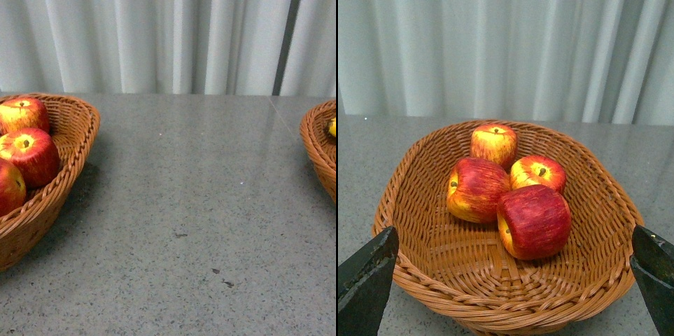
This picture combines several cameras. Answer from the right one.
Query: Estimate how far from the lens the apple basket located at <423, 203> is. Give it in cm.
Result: The estimated depth of the apple basket located at <423, 203> from the camera is 32.2 cm.
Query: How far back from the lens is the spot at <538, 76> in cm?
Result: Measured from the camera, the spot at <538, 76> is 64.0 cm away.
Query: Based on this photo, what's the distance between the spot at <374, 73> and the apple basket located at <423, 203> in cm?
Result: The direct distance between the spot at <374, 73> and the apple basket located at <423, 203> works out to 45.7 cm.
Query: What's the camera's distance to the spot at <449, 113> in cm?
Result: The z-distance from the camera to the spot at <449, 113> is 69.9 cm.
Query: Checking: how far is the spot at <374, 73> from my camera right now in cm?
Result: The range from the camera to the spot at <374, 73> is 63.2 cm.
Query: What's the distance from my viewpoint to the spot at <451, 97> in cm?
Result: From the viewpoint of this photo, the spot at <451, 97> is 67.8 cm away.
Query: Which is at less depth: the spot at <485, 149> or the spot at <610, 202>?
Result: In the depth comparison of the spot at <485, 149> and the spot at <610, 202>, the closer one is the spot at <610, 202>.
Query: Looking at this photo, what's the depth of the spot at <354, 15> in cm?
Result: The distance between the lens and the spot at <354, 15> is 56.0 cm.
